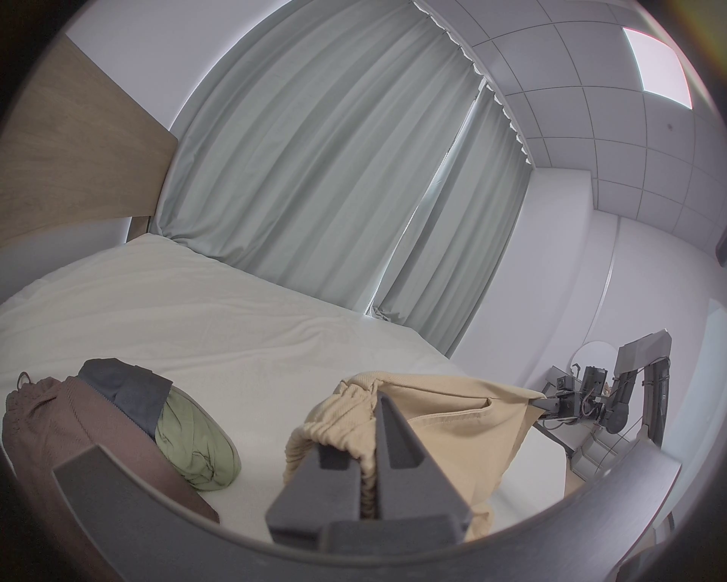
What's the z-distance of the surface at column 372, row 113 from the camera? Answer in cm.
91.5 centimetres
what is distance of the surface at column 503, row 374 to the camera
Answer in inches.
67.6 inches
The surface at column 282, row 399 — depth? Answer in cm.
35.9 centimetres
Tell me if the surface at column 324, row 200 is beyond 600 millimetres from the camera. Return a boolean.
True
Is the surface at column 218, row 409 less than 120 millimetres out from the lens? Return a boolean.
False
